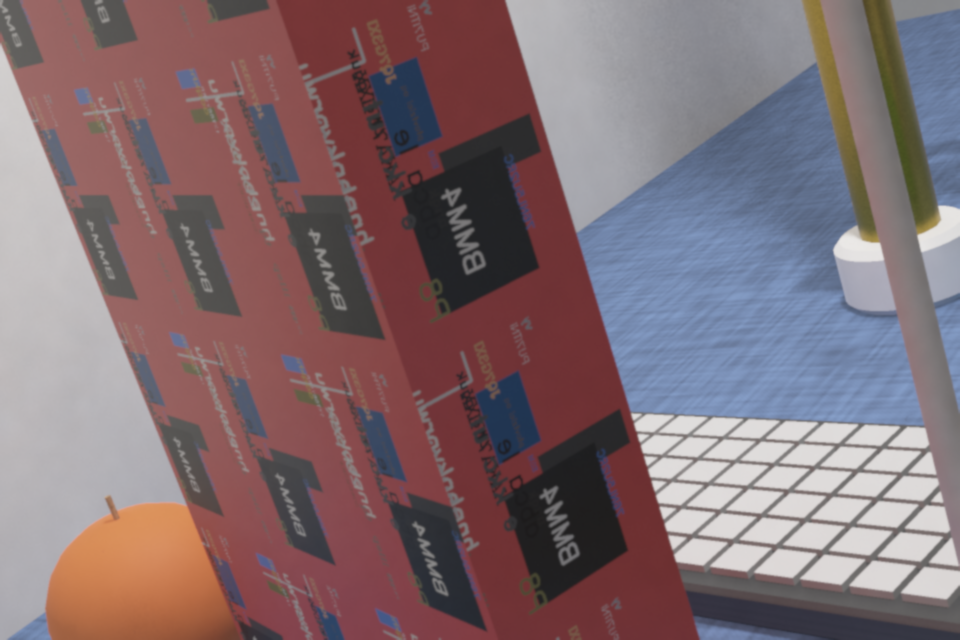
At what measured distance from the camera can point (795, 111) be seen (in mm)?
1266

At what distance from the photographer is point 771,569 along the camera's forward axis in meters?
0.517

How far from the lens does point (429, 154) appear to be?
33.4 centimetres

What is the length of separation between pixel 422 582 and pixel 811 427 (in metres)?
0.284

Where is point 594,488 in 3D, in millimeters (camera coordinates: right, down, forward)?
(28, 41, 367)

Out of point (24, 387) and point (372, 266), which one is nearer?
point (372, 266)

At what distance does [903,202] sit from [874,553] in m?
0.157

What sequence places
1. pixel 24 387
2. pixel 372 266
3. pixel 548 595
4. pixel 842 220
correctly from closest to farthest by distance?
pixel 372 266, pixel 548 595, pixel 24 387, pixel 842 220

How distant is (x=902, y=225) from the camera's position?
39.8 centimetres

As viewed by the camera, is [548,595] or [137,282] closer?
[548,595]

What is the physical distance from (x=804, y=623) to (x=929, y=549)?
1.89 inches

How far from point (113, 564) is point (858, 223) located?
1.345 feet

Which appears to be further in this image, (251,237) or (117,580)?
(117,580)

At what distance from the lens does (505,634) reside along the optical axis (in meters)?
0.355

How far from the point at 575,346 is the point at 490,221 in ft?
0.128

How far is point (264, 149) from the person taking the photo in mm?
345

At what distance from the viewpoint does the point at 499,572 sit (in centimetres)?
35.3

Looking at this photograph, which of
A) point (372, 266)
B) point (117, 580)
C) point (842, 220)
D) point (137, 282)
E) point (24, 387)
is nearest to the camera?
point (372, 266)

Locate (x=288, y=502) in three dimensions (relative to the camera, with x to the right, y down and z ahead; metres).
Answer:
(-0.055, 0.052, 0.430)

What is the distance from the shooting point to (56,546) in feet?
2.428

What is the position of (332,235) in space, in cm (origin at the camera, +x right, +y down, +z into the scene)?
(-3.3, -1.9, 33.5)

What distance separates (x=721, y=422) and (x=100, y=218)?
30.1cm

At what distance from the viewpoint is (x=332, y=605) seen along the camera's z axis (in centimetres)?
43.6
